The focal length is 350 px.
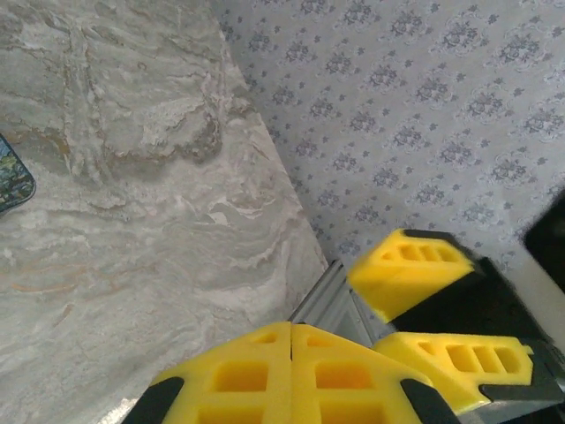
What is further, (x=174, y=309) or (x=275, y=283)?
(x=275, y=283)

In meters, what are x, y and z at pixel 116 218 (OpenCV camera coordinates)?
(-0.189, 0.007, 0.383)

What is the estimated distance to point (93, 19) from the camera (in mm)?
430

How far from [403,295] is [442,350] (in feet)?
0.16

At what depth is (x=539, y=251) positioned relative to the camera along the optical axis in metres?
0.17

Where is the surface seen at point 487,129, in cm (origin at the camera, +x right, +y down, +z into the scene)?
(33.2, -13.7, 56.7)

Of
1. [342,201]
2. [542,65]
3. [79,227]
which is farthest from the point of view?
[342,201]

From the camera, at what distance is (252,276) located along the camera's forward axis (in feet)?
1.74

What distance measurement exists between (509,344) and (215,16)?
2.306ft

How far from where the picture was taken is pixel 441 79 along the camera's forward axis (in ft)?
1.88

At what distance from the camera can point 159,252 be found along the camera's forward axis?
414 millimetres

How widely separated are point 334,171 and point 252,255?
27.2 centimetres

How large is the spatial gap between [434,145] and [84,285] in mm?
570

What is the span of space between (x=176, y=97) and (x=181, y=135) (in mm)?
62

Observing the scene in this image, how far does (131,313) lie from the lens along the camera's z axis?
366 mm

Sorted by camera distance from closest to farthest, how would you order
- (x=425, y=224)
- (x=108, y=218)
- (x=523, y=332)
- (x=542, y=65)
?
(x=523, y=332) → (x=108, y=218) → (x=542, y=65) → (x=425, y=224)

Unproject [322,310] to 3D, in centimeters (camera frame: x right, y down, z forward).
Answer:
(6.8, 18.6, 65.8)

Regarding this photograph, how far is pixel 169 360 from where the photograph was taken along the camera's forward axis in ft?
1.26

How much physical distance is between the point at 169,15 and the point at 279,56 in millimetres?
223

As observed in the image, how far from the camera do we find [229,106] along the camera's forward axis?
0.61 m

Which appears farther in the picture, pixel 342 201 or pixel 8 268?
pixel 342 201

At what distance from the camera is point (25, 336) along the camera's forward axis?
28.8 centimetres

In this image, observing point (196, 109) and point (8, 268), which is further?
point (196, 109)
